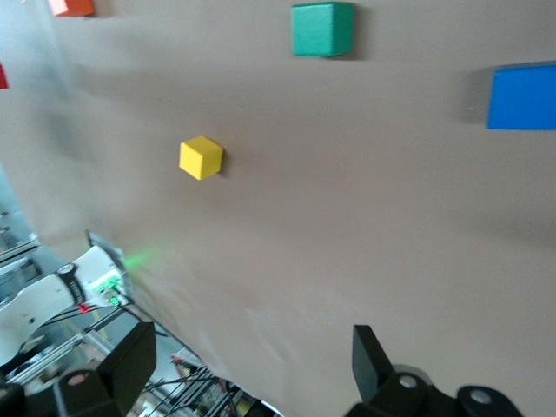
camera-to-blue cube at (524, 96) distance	27 cm.
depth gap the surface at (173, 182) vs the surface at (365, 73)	30 cm.
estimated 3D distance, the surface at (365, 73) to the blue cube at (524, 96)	16 cm.
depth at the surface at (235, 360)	86 cm.
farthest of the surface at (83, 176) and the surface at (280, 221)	The surface at (83, 176).
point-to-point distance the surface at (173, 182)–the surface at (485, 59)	56 cm.
